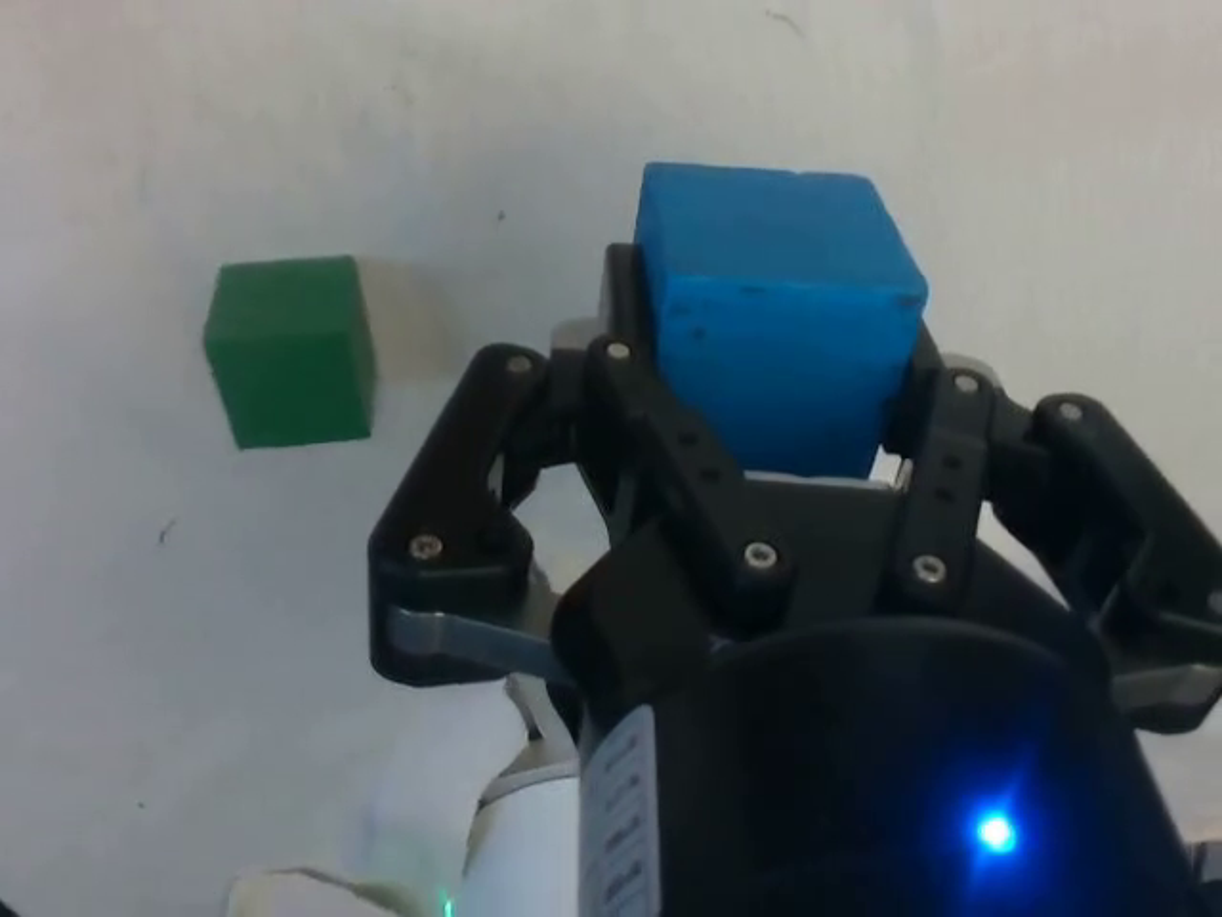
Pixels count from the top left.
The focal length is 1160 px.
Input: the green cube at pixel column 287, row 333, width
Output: Around 6.0 centimeters, I'd say.
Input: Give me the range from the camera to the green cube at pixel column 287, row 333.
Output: I'd estimate 39.9 centimeters.
